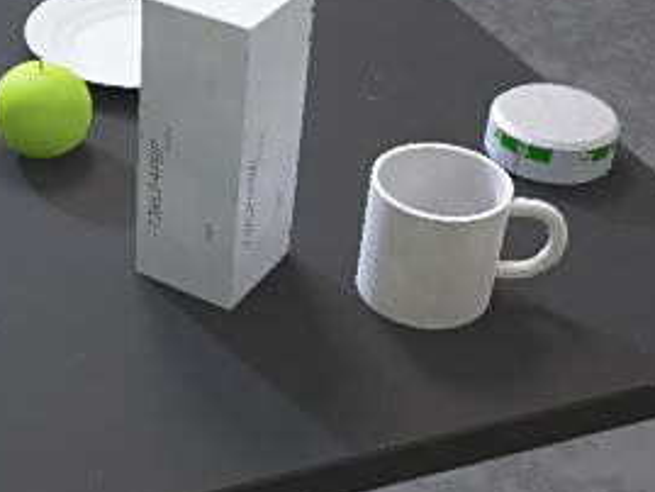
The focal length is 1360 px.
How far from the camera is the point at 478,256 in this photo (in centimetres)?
79.0

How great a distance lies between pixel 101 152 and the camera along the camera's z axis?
931mm

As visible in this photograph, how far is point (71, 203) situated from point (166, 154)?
0.452 ft

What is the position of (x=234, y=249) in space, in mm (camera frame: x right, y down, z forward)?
(-53, 2, 779)

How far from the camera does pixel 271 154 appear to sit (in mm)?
779

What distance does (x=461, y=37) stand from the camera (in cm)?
111.5

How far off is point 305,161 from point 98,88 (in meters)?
0.17

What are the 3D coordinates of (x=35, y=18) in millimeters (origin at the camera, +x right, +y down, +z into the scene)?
(-228, -179, 1044)

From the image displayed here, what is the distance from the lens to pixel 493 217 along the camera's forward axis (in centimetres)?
77.8

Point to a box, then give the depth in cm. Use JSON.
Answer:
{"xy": [220, 123], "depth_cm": 73.6}

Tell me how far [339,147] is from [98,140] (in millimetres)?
169

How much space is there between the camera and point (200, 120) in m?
0.74

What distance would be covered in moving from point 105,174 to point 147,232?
0.396 ft

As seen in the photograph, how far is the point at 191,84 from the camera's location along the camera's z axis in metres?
0.73

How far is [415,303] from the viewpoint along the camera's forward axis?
80.2cm
